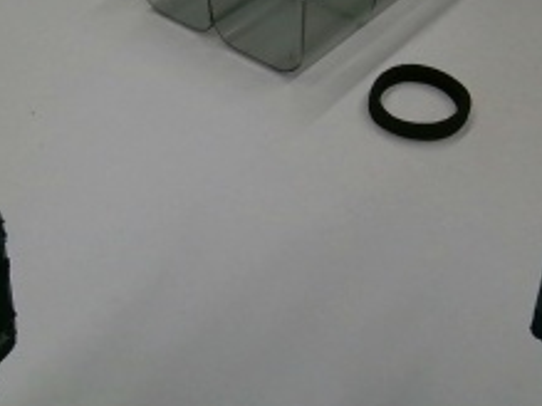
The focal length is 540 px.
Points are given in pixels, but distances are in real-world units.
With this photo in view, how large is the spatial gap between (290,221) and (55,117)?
5.16 inches

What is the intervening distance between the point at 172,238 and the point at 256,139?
0.06 metres

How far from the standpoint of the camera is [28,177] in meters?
0.23

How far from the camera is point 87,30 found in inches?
12.00

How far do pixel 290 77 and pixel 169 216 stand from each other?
0.10m

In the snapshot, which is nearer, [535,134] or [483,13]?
[535,134]

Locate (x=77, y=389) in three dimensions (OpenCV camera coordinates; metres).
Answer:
(-0.064, 0.062, 0.171)

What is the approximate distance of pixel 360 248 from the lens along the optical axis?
0.673 feet

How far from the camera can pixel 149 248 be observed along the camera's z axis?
207 mm

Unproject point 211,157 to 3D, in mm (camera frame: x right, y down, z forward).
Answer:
(-27, -20, 238)

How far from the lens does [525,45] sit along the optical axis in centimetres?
28.3

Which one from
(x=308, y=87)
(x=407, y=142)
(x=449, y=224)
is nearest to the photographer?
(x=449, y=224)

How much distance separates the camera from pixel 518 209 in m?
0.22

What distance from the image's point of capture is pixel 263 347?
0.592ft

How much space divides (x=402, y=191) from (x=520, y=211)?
45 mm

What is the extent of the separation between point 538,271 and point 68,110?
0.22m

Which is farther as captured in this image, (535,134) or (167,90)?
(167,90)

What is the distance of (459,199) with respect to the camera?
8.64 inches

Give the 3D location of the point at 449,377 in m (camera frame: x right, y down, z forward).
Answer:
(0.057, 0.056, 0.173)

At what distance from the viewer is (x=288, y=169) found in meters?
0.23

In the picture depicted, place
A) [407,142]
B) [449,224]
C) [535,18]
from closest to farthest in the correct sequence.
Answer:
[449,224] < [407,142] < [535,18]

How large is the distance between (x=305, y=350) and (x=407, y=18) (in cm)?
20.3

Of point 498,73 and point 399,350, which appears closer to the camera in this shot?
point 399,350
